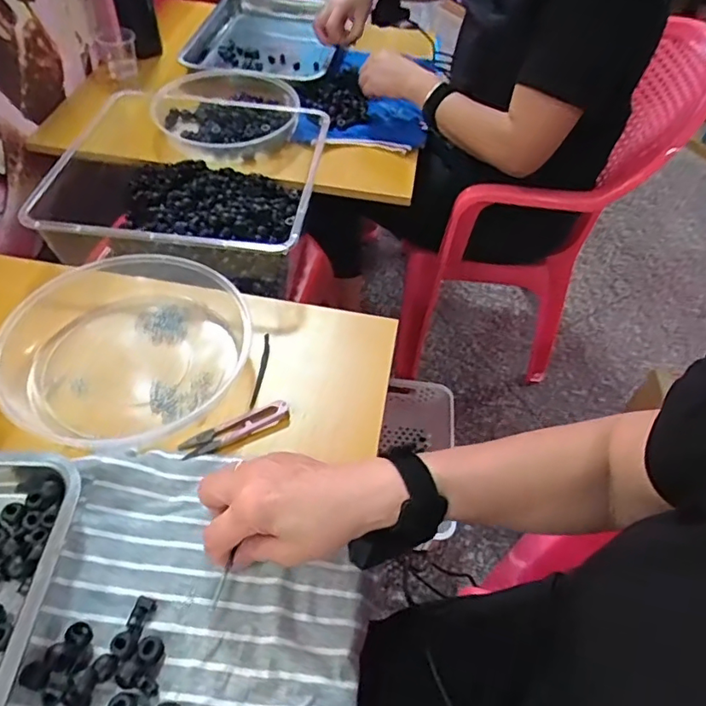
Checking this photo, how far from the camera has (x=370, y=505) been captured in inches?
15.06

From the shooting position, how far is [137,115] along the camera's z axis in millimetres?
776

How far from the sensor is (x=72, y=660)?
373 mm

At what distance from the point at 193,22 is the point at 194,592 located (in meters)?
1.236

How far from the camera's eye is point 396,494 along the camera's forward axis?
1.262 ft

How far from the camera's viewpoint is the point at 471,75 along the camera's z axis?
986 mm

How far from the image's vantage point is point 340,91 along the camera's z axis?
91.5 centimetres

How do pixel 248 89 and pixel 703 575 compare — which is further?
pixel 248 89

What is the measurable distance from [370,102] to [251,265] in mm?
414

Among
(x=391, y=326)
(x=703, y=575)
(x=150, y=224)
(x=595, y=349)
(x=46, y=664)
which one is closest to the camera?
(x=703, y=575)

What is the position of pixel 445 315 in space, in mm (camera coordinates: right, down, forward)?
(223, -91, 1339)

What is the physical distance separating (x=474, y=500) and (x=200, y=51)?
3.259 feet

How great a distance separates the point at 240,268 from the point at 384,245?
81.8 cm

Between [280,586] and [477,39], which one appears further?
[477,39]

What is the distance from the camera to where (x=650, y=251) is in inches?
60.08

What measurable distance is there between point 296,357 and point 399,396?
0.561 m

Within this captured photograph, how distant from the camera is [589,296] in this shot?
141.5cm

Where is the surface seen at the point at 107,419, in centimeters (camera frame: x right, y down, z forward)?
(-22.4, 6.0, 50.7)

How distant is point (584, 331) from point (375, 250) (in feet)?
1.812

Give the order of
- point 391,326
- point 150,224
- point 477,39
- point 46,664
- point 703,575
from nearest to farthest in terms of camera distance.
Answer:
point 703,575 < point 46,664 < point 391,326 < point 150,224 < point 477,39

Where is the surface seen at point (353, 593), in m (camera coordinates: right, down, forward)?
(0.000, 0.182, 0.421)

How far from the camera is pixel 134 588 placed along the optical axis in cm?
41.3

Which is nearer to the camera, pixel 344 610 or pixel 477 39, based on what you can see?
pixel 344 610
